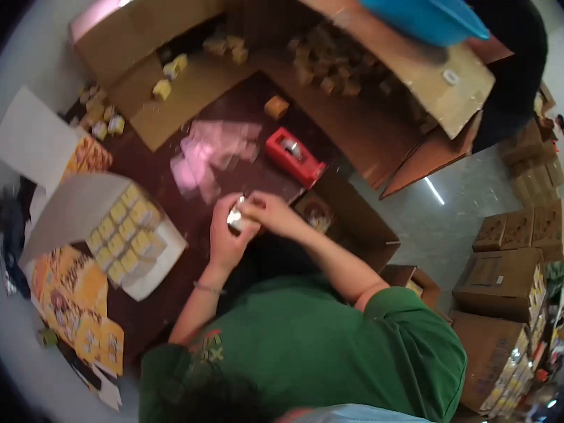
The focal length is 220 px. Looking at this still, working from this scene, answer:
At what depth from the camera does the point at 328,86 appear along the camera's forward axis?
560 mm

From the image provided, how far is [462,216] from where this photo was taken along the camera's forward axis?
1.385 m

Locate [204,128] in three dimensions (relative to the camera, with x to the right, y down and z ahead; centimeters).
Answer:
(-21.7, -22.6, 53.7)

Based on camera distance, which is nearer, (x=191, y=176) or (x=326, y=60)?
(x=191, y=176)

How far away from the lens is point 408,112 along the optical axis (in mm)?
584

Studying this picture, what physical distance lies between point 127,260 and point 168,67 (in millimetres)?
563

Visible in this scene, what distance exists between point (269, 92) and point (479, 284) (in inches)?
61.59

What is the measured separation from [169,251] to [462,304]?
1571 mm

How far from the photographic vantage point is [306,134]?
58.3 centimetres

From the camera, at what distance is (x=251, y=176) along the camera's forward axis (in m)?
0.536

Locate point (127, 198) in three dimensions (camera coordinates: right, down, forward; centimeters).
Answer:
(-35.2, -2.6, 40.2)

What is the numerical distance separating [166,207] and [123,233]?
13.4 cm

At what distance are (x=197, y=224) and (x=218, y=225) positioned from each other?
0.511 feet

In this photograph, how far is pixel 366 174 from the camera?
55.6cm

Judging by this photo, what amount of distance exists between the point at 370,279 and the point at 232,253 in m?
0.279

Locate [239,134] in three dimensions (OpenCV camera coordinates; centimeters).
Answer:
(-11.6, -20.2, 54.3)

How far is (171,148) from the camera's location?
0.519 metres

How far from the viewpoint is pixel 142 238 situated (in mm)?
395

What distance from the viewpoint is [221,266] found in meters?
0.369
